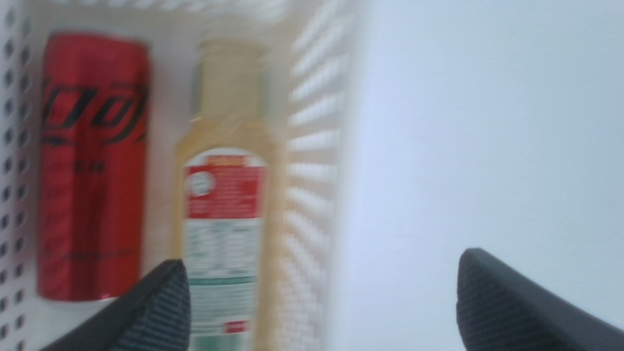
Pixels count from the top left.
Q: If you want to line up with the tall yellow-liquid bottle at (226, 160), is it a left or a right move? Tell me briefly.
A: Left, no doubt.
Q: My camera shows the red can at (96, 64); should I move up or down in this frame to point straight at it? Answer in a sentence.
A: It's up.
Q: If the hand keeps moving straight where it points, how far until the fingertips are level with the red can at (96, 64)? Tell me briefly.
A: Around 129 mm forward.
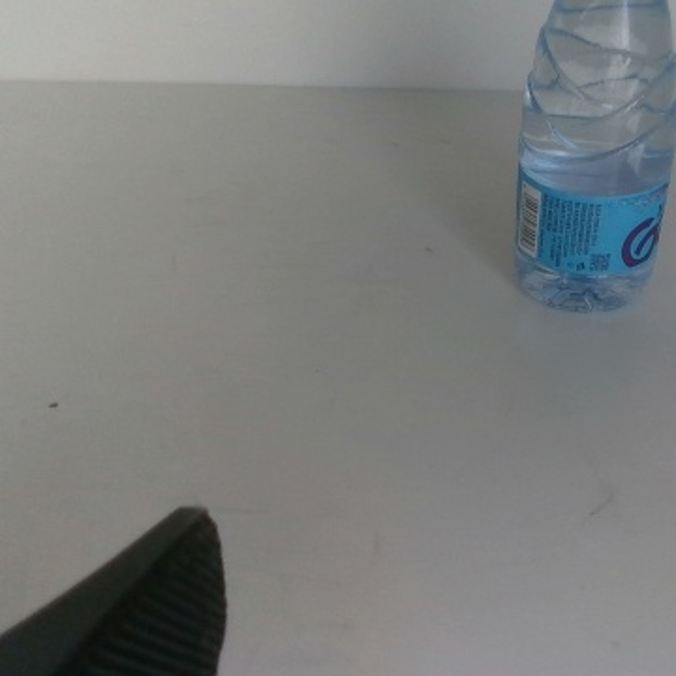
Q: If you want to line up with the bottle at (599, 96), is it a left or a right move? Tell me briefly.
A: Right, no doubt.
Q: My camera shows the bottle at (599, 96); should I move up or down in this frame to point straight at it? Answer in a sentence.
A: It's up.
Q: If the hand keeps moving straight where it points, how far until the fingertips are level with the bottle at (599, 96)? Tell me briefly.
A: Around 241 mm forward.
